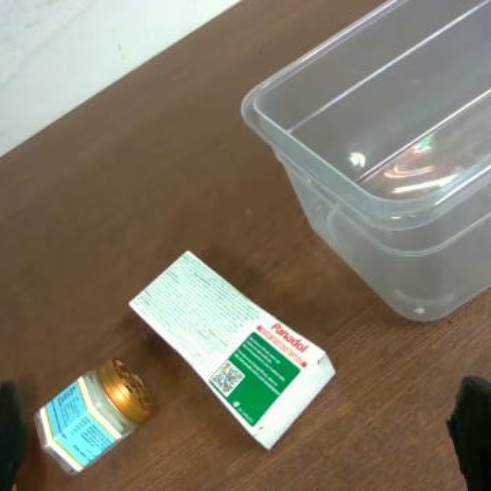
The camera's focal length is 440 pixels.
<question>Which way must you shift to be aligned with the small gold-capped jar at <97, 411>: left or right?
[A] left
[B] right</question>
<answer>[A]</answer>
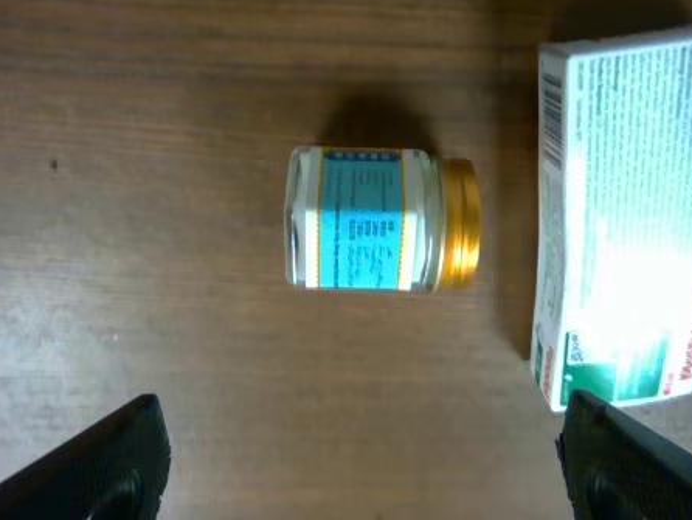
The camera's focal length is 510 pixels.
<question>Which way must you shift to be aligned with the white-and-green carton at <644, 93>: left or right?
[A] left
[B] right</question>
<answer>[B]</answer>
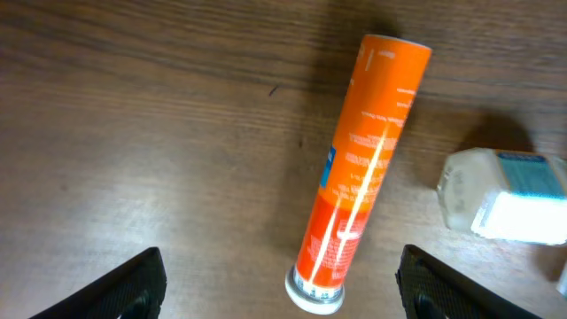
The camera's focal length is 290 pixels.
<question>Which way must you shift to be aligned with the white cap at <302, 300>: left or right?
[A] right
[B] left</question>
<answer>[A]</answer>
